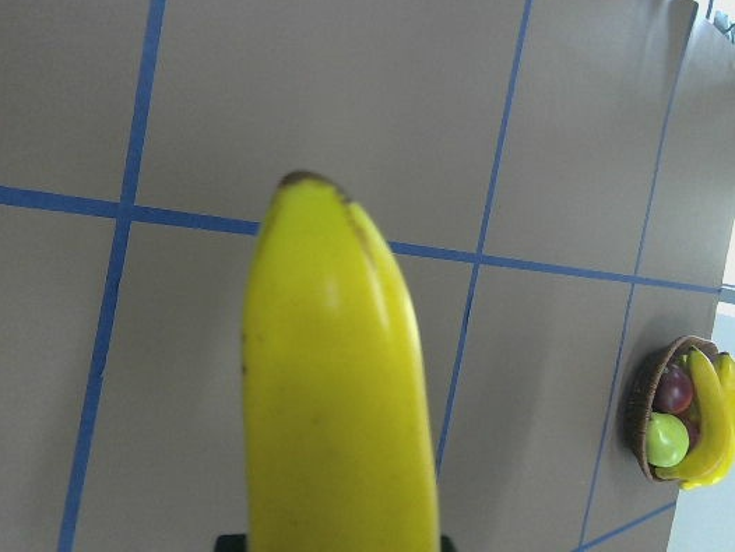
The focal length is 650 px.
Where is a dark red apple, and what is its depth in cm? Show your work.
Location: (674, 394)
Endpoints: (668, 412), (683, 368)
Span in pixels = √((683 − 668)² + (412 − 368)²) = 46 px
Real span ≈ 6.7 cm
Distance from the camera = focal length × real span ÷ span in pixels = 650 × 6.7 ÷ 46 = 94.7 cm
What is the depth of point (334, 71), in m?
0.498
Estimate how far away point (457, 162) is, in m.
0.615
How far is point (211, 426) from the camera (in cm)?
47.2
